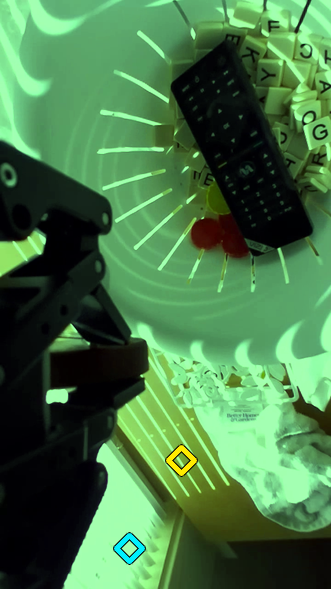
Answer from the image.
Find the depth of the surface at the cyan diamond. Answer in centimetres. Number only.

58.7

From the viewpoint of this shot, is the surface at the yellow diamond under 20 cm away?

no

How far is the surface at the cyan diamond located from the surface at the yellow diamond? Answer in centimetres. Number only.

21.1

